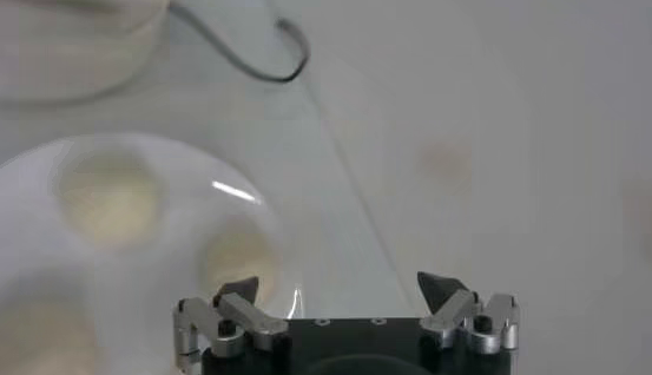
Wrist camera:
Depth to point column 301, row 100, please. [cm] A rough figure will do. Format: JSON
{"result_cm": 59}
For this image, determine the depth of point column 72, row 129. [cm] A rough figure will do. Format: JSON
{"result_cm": 37}
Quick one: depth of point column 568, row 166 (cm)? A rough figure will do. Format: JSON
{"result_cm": 40}
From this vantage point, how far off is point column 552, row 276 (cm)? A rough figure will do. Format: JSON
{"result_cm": 43}
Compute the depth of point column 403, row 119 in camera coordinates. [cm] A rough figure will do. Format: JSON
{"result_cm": 52}
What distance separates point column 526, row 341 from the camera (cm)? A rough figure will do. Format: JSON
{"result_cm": 47}
